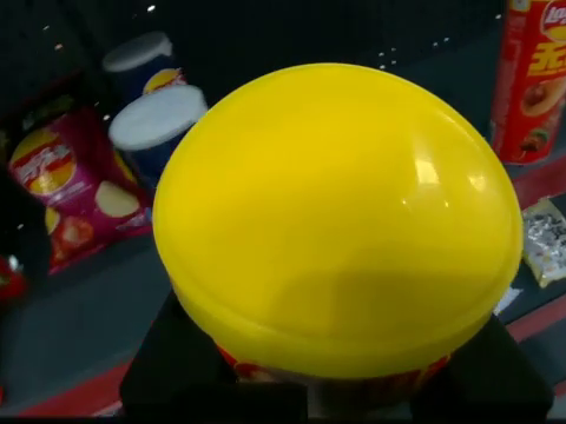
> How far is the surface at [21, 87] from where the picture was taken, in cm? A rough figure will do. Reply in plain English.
I'd say 49 cm.
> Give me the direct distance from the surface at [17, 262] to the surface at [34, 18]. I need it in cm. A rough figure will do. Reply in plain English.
Best guess: 31 cm.
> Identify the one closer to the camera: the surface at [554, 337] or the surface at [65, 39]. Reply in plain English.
It's the surface at [65, 39].
